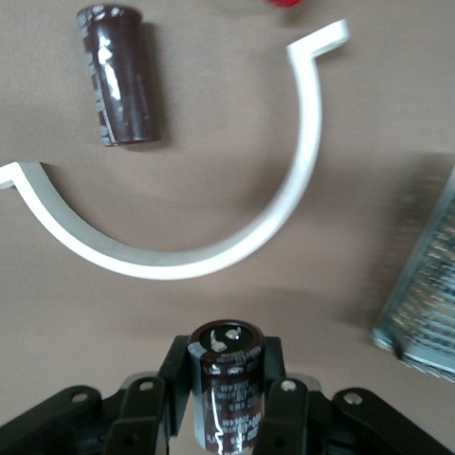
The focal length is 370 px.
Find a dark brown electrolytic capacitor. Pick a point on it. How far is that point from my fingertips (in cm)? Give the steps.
Where the fingertips would meet: at (226, 370), depth ≈ 16.4 cm
Dark brown electrolytic capacitor: at (110, 27), depth ≈ 16.5 cm
Ahead = object depth - fingertip depth = 16.5 - 16.4 = 0.1 cm
Right of the fingertips ≈ -5.3 cm
Down from the fingertips ≈ -15.5 cm
Distance = √(ahead² + right² + down²) = √(0.1² + (-5.3)² + (-15.5)²) = 16.4 cm
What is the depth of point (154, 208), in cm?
21.4
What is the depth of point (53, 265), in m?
0.225
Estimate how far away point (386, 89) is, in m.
0.193
